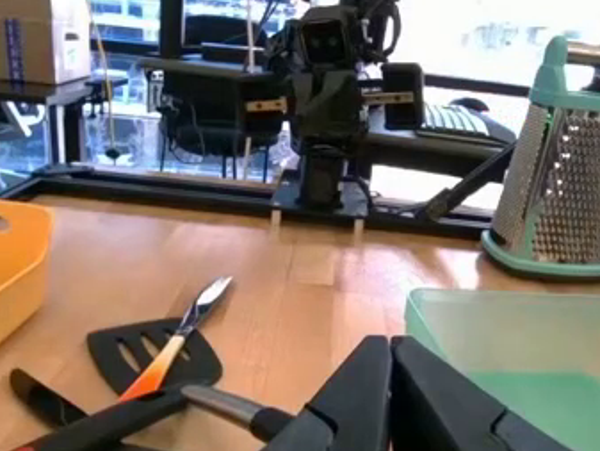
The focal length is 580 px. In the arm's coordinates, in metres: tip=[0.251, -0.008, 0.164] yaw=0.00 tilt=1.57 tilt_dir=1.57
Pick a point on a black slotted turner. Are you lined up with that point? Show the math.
Black slotted turner: at (120, 366)
Going straight down, the gripper lands: below the image
Offset right in the image ≈ -0.139 m
Offset up in the image ≈ 0.261 m
Image right, in the arm's axes = (cos(yaw), sin(yaw)) = (cos(0.00), sin(0.00)) = (1.000, 0.000)
Image up, in the arm's axes = (-sin(yaw), cos(yaw)) = (0.000, 1.000)
Move = offset right × image right + offset up × image up = -0.139 × (1.000, 0.000) + 0.261 × (0.000, 1.000) = (-0.139, 0.261) m
New position = tip + move = (0.251, -0.008) + (-0.139, 0.261) = (0.112, 0.253) m
Length of the move = √((-0.139)² + 0.261²) = 0.296 m
Lined up (within 0.02 m)? 0.296 ≥ 0.02, so no
